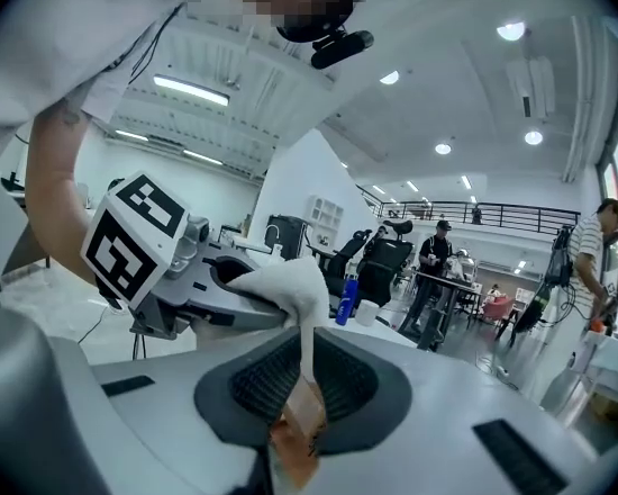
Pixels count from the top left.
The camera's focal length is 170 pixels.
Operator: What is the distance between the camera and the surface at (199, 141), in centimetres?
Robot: The estimated depth of the surface at (199, 141) from the camera is 458.9 cm.
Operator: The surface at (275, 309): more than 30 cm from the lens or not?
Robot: no
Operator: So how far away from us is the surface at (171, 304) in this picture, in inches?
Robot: From the viewpoint of this photo, the surface at (171, 304) is 4.2 in away.
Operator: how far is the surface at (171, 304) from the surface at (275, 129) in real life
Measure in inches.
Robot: The vector from the surface at (275, 129) to the surface at (171, 304) has a length of 169.7 in.
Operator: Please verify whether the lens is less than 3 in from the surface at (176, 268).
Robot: no
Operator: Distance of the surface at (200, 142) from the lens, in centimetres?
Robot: Seen from the camera, the surface at (200, 142) lies at a depth of 464.4 cm.
